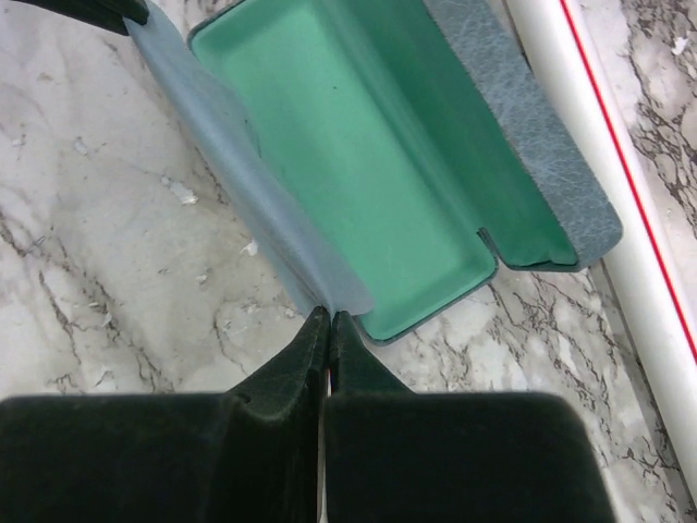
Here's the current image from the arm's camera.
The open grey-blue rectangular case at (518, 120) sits 5 inches from the camera.
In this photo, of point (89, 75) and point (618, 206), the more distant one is point (89, 75).
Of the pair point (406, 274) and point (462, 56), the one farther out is point (406, 274).
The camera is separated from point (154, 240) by 8 inches.
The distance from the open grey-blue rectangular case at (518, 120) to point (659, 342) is 5 inches.
